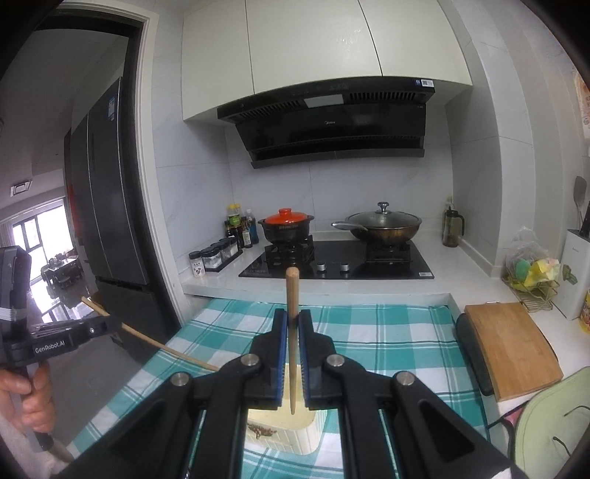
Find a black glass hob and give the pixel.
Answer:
(342, 261)

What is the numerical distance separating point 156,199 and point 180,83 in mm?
610

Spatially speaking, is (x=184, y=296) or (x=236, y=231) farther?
(x=236, y=231)

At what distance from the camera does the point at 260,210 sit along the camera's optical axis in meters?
1.301

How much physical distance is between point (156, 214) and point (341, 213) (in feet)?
2.944

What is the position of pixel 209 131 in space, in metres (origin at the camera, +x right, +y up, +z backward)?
(-0.440, 0.667, -1.036)

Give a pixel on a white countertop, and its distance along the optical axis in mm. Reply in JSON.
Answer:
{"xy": [471, 272], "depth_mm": 648}

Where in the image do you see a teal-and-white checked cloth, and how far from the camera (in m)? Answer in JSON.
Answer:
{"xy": [387, 331], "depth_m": 0.560}

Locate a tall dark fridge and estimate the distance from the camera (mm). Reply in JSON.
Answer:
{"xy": [107, 206], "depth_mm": 836}

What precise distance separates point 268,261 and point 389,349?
0.631 m

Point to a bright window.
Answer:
(35,235)

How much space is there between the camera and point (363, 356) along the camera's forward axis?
49.6 centimetres

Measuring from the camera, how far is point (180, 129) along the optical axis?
0.833 metres

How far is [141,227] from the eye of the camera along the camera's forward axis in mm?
771

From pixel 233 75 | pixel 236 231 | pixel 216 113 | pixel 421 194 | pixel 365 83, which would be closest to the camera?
pixel 365 83

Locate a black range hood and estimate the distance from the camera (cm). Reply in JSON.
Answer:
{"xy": [332, 125], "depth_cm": 87.2}

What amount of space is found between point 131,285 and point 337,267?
3.382 ft

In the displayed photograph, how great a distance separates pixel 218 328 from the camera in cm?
67.8

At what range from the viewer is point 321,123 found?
87.7 centimetres

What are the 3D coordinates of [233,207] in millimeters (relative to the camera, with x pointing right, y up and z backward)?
(-321, 266, -1220)

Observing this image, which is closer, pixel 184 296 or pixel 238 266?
pixel 184 296

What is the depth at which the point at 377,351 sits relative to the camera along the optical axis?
502 mm

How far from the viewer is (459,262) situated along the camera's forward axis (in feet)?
2.444
